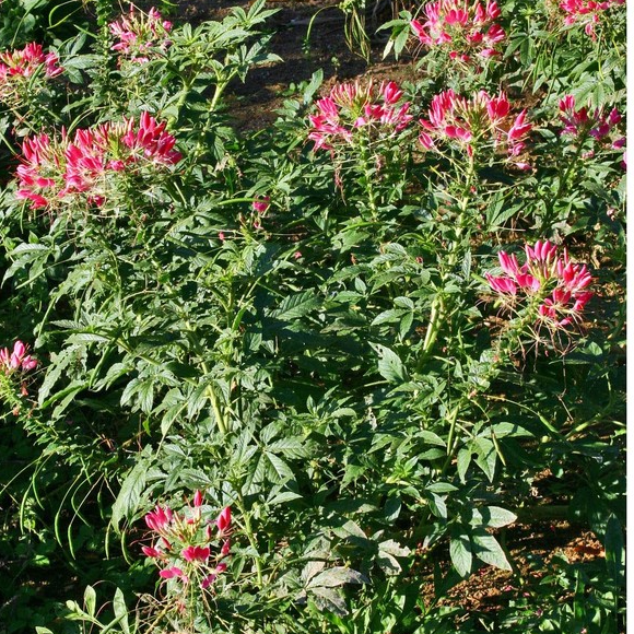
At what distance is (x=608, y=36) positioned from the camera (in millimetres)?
2432

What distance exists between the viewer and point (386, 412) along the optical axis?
1.98 metres

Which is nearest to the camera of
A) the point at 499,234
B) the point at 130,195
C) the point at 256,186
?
the point at 130,195

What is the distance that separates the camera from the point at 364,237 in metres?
2.21

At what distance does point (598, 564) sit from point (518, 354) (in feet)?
1.42

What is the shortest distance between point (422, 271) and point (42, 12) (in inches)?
99.3

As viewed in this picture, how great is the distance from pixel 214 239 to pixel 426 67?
949mm

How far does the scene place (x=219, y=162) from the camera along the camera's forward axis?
8.24 feet

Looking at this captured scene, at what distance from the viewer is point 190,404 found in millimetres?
1841

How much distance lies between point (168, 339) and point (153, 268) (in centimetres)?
13

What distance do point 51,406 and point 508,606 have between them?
1028 mm

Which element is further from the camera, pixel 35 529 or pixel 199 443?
pixel 35 529

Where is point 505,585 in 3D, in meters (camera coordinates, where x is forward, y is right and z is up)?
(2.37, 0.39, -0.55)

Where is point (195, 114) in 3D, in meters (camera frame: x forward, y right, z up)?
(2.60, -0.28, 0.46)

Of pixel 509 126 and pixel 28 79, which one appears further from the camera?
pixel 28 79

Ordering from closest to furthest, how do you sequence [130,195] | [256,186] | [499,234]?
[130,195] < [256,186] < [499,234]

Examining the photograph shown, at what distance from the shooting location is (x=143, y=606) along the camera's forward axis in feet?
7.33

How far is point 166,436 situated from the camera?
6.87 feet

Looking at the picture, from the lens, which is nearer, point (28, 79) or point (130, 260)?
point (130, 260)

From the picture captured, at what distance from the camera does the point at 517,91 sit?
3.66 metres

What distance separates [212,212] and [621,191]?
781 millimetres

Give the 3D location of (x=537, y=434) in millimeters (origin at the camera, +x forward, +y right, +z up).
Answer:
(2055, 393, -210)

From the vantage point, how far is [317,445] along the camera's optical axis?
197 centimetres
